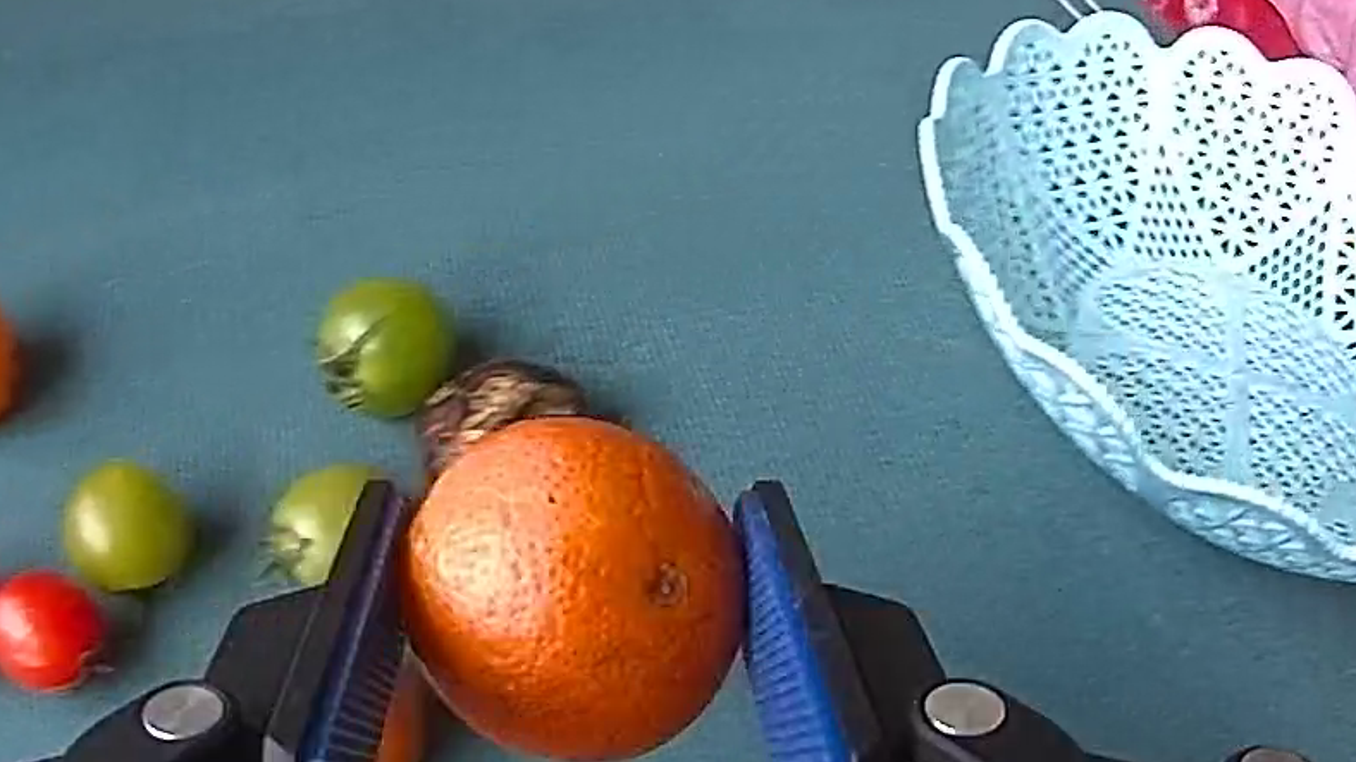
Quick check: the green tomato at <381, 336> wider than 2 cm?
Answer: Yes.
Along the viewing direction, how far away is the red tomato at <45, 630>? No need to be exact.
Answer: Approx. 20 cm.
